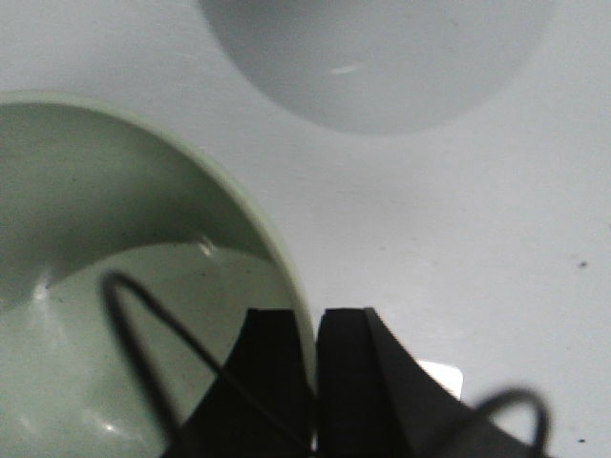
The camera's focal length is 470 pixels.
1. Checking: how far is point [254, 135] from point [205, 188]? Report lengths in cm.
About 3.5 cm
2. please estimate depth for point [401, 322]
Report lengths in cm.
About 22.6 cm
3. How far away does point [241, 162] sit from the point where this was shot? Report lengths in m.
About 0.229 m
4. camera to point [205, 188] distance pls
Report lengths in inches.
About 8.9 in
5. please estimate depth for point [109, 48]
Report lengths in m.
About 0.231 m
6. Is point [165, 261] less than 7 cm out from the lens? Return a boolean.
False
